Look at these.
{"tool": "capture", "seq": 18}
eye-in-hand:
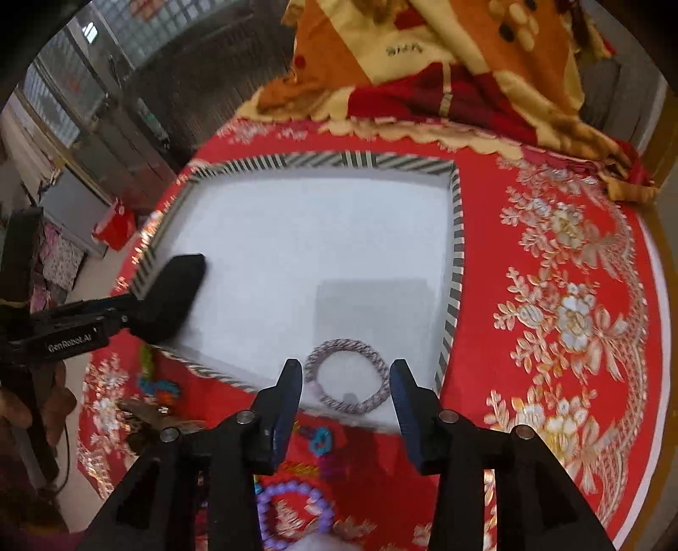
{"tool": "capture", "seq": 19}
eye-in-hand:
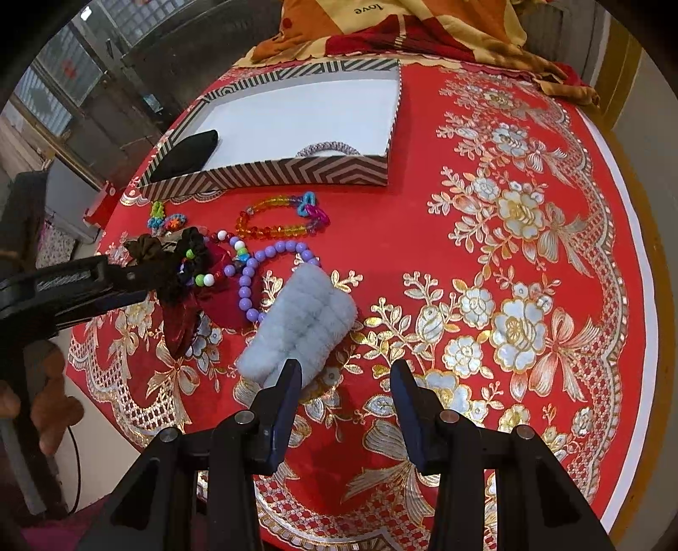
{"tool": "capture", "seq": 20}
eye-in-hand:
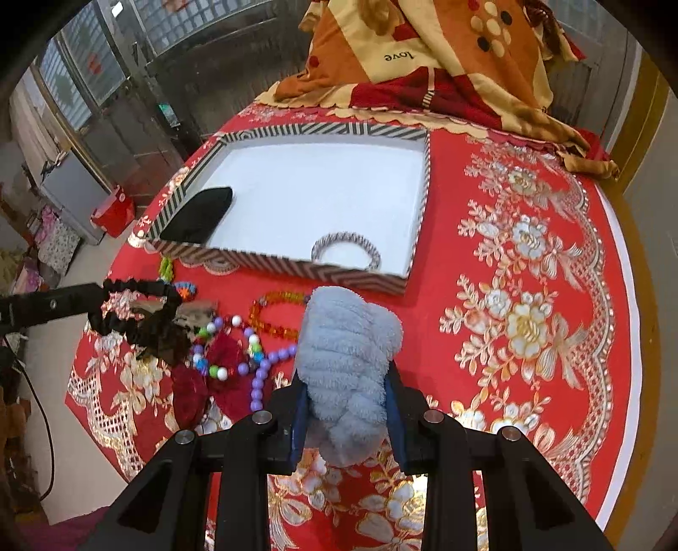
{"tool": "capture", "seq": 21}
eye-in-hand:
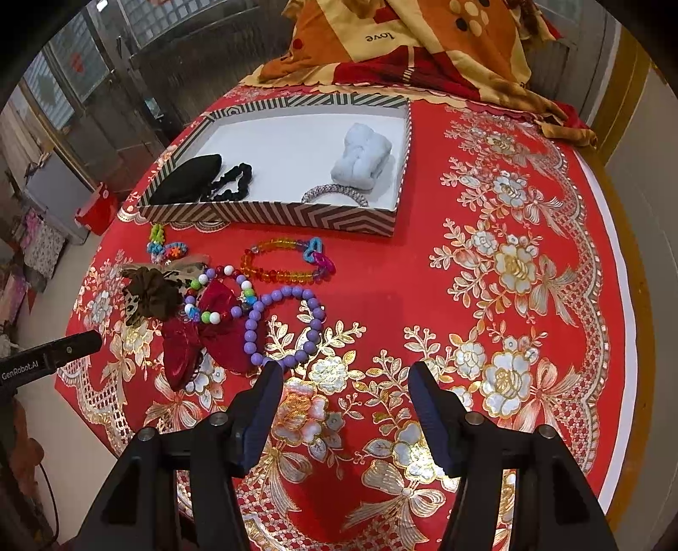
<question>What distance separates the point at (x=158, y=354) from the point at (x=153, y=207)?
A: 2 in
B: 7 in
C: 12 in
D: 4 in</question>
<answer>B</answer>
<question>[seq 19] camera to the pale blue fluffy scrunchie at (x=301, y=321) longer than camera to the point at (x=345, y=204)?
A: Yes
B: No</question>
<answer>B</answer>
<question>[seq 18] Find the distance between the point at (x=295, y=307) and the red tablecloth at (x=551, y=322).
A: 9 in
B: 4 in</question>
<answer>A</answer>
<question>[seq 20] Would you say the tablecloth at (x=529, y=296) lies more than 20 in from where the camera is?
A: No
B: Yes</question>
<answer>A</answer>
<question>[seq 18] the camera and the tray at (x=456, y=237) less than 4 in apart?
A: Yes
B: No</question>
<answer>B</answer>
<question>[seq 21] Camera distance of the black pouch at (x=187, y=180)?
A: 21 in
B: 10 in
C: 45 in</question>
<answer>B</answer>
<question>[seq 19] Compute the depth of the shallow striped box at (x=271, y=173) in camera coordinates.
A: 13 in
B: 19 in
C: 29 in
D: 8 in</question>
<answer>D</answer>
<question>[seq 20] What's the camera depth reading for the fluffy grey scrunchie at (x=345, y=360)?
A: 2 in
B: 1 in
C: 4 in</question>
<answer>C</answer>
